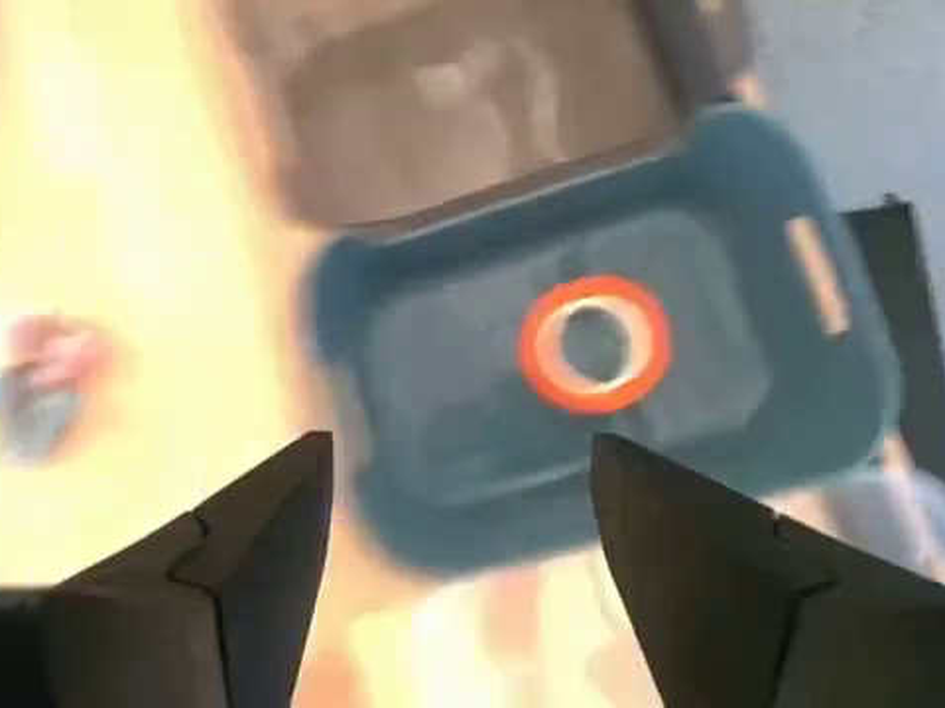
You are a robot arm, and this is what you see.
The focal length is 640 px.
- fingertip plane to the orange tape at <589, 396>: 17.7 cm.
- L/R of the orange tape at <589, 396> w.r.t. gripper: Right.
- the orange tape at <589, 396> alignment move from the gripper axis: Right: 7.4 cm, down: 6.9 cm.
